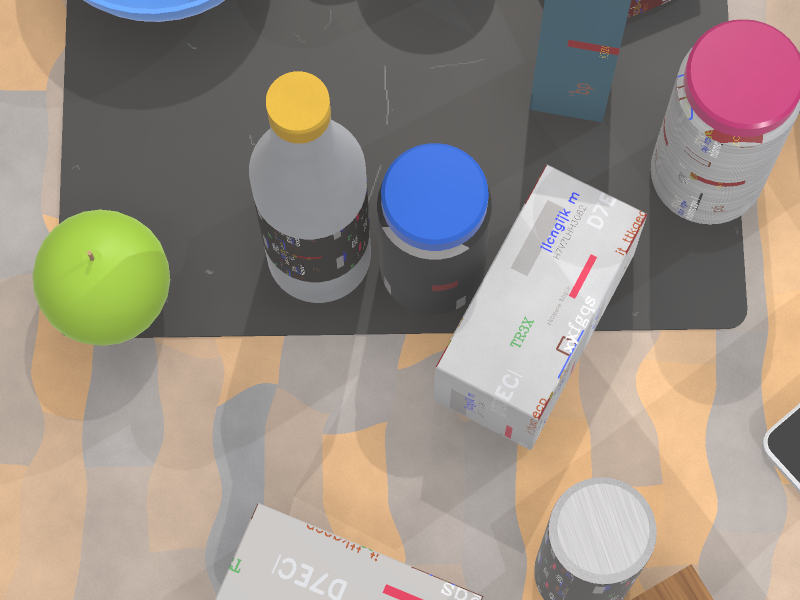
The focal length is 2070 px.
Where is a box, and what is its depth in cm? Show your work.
Location: (537, 306)
Endpoints: (476, 422), (598, 190)
Apparent size = √((598 - 476)² + (422 - 190)²) = 262 px
Actual size ≈ 14.6 cm
Depth = focal length · actual size / apparent size = 2070 · 14.6 / 262 = 115.4 cm
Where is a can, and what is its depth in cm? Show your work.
Location: (595, 542)
Endpoints: (546, 527), (646, 562)
Apparent size = √((646 - 546)² + (562 - 527)²) = 106 px
Actual size ≈ 5.1 cm
Depth = focal length · actual size / apparent size = 2070 · 5.1 / 106 = 99.6 cm
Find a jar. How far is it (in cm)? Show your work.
Location: (726, 121)
Endpoints: (669, 102), (784, 140)
Apparent size = √((784 - 669)² + (140 - 102)²) = 121 px
Actual size ≈ 6.3 cm
Depth = focal length · actual size / apparent size = 2070 · 6.3 / 121 = 107.8 cm
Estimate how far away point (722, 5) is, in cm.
123.6
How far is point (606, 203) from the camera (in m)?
1.12
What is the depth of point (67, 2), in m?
1.24
